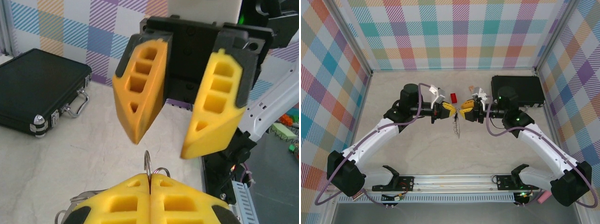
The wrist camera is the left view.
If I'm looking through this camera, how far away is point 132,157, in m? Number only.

0.480

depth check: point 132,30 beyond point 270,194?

yes

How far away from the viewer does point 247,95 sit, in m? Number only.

0.102

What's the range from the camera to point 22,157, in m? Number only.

0.399

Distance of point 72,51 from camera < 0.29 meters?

no

